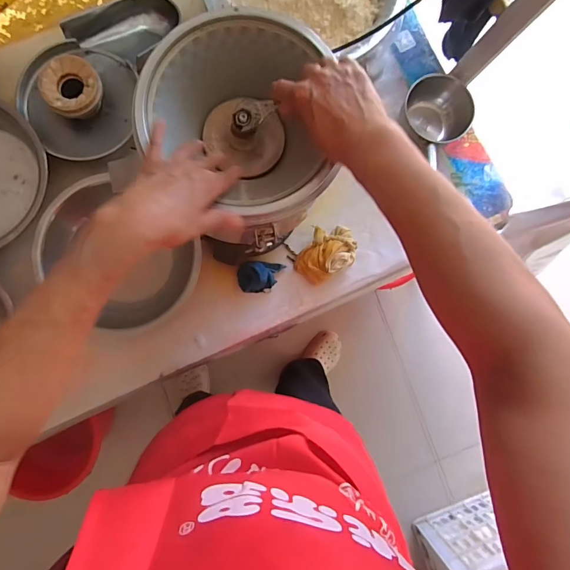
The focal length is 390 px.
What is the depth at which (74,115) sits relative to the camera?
69.6cm

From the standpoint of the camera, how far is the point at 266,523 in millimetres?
231

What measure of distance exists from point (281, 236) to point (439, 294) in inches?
20.91

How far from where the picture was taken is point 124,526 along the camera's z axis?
0.229m

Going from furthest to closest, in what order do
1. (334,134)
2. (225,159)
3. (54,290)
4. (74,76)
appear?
(74,76) > (225,159) > (334,134) > (54,290)

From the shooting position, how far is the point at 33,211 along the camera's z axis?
715 mm

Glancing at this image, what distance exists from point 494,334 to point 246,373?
1.235 m

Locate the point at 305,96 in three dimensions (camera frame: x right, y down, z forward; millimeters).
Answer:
(19, -182, 373)

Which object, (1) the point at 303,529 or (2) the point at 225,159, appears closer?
(1) the point at 303,529

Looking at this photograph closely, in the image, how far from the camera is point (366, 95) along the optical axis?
14.47 inches

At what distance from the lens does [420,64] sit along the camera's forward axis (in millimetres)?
903

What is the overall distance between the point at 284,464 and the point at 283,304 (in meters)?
0.473

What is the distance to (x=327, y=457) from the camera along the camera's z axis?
0.404 metres

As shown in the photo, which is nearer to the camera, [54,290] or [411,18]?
[54,290]

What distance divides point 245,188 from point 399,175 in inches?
7.07

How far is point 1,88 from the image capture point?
79.8 centimetres

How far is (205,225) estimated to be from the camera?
372 mm

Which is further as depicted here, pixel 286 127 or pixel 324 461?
pixel 286 127

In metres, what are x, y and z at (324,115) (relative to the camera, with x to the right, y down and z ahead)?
(0.036, -0.160, 0.368)

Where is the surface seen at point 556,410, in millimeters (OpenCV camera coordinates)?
(145, 67, 220)

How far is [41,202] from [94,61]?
313 mm

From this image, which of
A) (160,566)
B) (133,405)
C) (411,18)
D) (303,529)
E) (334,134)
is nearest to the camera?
(160,566)

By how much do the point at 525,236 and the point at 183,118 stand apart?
2.218 feet
